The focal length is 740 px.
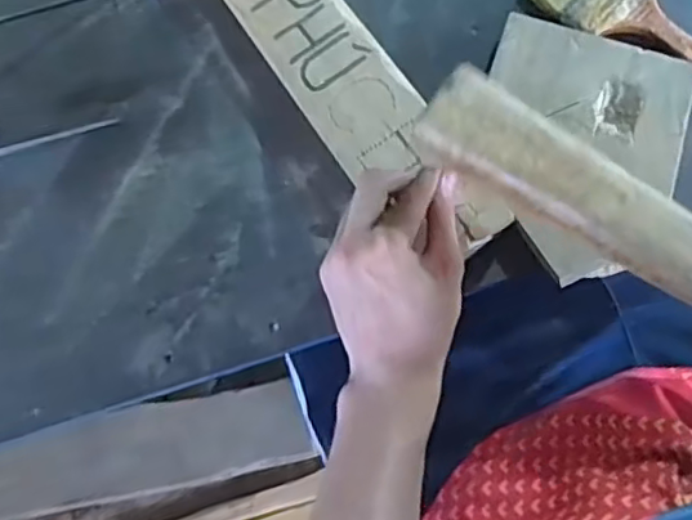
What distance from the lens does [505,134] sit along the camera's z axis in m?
0.389

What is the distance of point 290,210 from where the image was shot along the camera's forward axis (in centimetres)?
53.9

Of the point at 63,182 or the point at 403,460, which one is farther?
the point at 63,182

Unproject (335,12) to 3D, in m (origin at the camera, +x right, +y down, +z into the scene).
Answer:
(-0.008, -0.180, 0.531)

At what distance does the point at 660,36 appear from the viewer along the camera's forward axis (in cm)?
49.6

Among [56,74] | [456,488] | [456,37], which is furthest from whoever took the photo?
[56,74]

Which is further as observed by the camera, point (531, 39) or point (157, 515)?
point (157, 515)

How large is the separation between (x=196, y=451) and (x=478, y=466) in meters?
0.825

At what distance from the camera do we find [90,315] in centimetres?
55.1

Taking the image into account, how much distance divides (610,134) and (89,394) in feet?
1.259

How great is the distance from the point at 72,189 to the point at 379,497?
320mm

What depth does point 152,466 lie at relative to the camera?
1233mm

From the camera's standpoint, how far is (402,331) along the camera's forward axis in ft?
1.417

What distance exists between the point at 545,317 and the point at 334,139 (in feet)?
0.645

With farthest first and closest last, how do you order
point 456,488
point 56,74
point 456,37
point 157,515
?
point 157,515 > point 56,74 > point 456,37 > point 456,488

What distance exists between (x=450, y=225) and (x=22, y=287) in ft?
0.993

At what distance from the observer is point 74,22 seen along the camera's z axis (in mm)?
616

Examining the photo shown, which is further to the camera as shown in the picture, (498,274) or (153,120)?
(153,120)

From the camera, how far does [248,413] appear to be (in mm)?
1227

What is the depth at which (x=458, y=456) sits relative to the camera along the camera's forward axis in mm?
494

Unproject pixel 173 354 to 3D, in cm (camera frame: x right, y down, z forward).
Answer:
(-10.9, 5.9, 53.4)

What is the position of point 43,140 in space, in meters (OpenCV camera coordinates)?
(-0.217, -0.091, 0.591)

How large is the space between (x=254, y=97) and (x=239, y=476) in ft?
2.579
